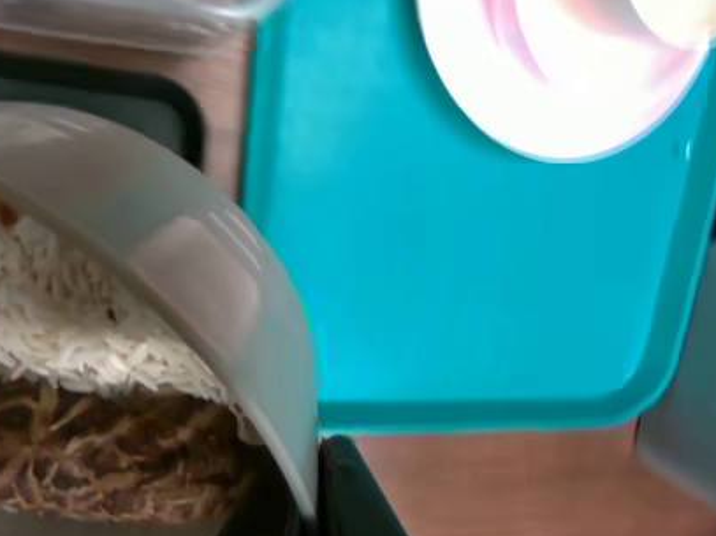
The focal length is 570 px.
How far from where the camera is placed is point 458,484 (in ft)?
1.310

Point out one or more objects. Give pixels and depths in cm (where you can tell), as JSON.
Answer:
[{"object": "tilted bowl", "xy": [190, 273]}, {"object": "teal tray", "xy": [456, 273], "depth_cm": 35.4}]

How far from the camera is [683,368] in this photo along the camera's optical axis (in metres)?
0.402

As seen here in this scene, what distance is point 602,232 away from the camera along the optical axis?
37.8 cm

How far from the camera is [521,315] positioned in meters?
0.375

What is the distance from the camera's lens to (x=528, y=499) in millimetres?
421

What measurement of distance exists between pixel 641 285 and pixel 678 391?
7.7 cm

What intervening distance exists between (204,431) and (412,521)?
0.327 metres

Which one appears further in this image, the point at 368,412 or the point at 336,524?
the point at 368,412

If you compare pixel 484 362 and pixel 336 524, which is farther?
pixel 484 362

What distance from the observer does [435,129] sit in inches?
12.88

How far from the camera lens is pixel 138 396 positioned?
10.6 centimetres

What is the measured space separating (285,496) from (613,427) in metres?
0.416

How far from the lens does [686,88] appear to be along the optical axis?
370 mm

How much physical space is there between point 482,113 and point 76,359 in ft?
0.850

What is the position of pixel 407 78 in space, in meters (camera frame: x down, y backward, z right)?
(-0.104, -0.314, 0.026)

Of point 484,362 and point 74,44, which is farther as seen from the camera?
point 484,362

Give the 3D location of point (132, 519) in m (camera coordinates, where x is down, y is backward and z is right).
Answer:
(0.048, -0.107, -0.043)
